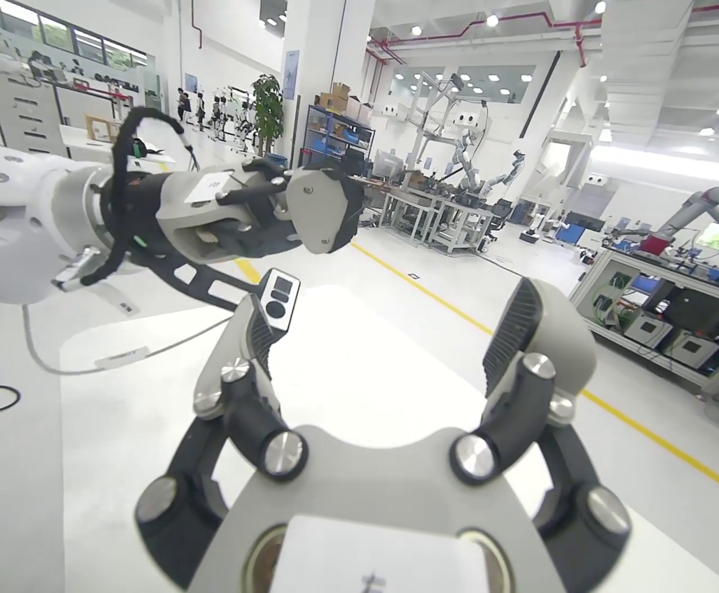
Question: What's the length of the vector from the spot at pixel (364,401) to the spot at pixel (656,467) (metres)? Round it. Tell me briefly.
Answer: Just about 2.0 m.

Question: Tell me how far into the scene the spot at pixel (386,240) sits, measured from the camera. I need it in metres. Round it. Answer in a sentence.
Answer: I'd say 3.9 m.

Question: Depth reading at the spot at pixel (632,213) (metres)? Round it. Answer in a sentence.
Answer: I'd estimate 5.2 m.

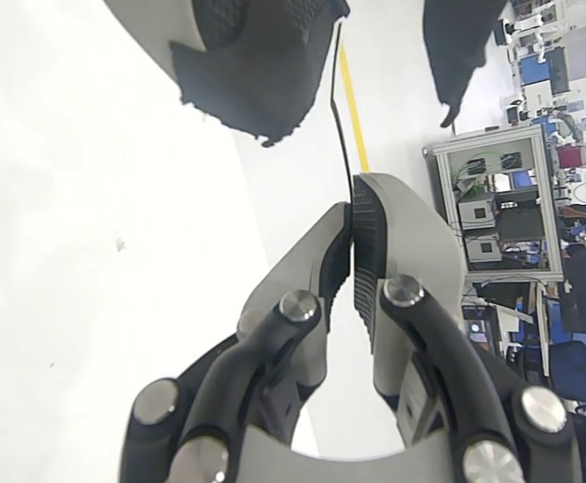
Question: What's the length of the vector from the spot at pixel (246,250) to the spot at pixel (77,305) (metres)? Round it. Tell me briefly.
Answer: Just about 0.2 m.

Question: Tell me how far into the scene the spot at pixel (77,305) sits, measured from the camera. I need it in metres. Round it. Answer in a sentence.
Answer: I'd say 0.4 m.

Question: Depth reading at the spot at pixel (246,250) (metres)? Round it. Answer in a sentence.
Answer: I'd estimate 0.5 m.

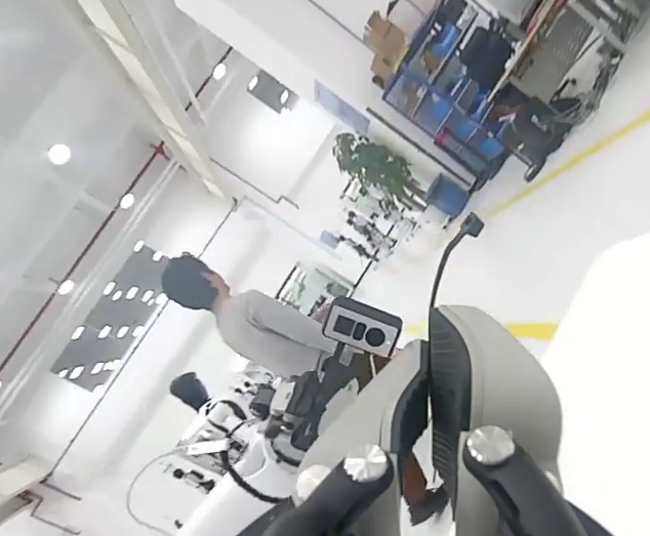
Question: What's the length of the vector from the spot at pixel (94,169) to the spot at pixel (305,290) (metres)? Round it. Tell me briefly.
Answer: Just about 3.2 m.

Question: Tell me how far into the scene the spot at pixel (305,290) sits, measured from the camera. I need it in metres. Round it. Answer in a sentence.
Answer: I'd say 7.9 m.

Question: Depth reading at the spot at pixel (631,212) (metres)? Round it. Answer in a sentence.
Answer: I'd estimate 2.0 m.

